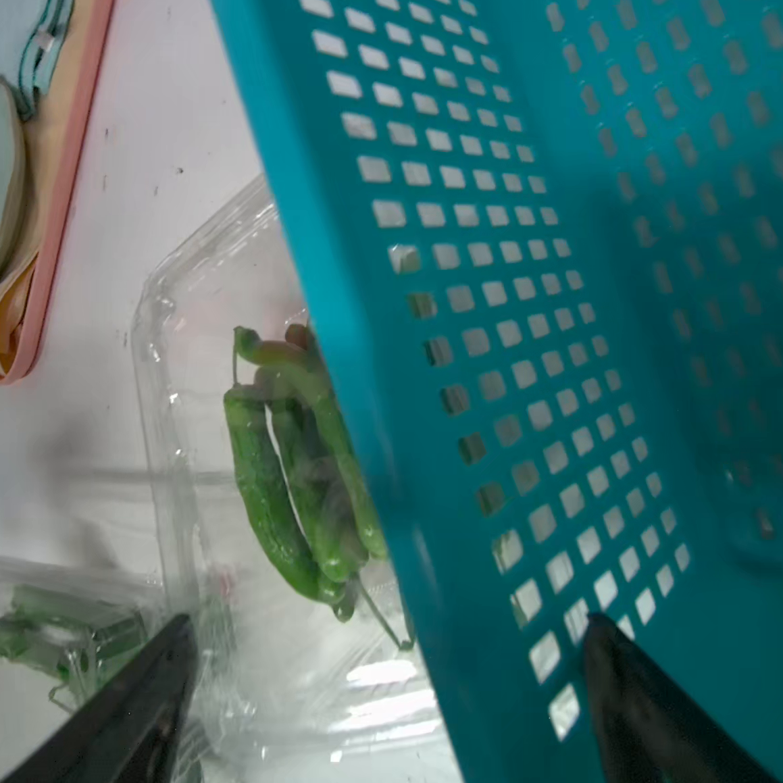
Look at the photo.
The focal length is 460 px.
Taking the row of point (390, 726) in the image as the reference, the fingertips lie above it.
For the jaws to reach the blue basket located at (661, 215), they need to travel 88 mm to the right, 66 mm up and 94 mm forward.
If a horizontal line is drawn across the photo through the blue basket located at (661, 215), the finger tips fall below it.
